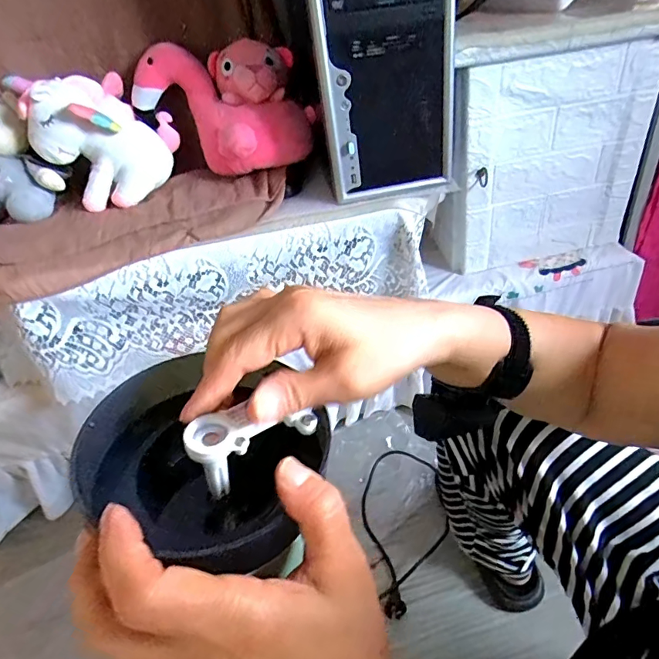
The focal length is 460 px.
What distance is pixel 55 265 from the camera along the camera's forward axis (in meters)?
0.669

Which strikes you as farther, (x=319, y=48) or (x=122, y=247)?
(x=122, y=247)

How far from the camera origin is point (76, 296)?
68.0 cm

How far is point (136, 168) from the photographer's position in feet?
2.379

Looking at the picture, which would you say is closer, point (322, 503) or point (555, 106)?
point (322, 503)

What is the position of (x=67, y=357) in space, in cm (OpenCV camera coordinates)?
(-39.5, 4.1, 73.0)

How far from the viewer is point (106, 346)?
29.26 inches

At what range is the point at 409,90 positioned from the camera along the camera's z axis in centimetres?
67.1

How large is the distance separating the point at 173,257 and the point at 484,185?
1.737ft

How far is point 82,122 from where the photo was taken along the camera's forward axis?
2.192ft

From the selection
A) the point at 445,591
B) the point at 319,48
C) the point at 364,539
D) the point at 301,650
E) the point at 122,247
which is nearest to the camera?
the point at 301,650

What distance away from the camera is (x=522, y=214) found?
2.788ft

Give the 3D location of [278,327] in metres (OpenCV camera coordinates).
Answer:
(-0.024, -0.001, 0.228)

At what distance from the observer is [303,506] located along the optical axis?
0.639 ft

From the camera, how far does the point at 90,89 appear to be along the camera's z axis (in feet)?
2.269

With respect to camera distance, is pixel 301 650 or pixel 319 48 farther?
pixel 319 48

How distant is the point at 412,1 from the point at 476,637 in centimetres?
90.0

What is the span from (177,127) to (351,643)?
31.08 inches

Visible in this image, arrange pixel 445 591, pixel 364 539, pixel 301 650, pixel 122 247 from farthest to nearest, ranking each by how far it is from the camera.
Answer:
pixel 364 539 → pixel 445 591 → pixel 122 247 → pixel 301 650

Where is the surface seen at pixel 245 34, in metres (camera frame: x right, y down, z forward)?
(-0.135, -0.480, 0.741)

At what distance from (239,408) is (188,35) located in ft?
2.442

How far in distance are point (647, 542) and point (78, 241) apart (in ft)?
2.543

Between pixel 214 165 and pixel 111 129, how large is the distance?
6.11 inches
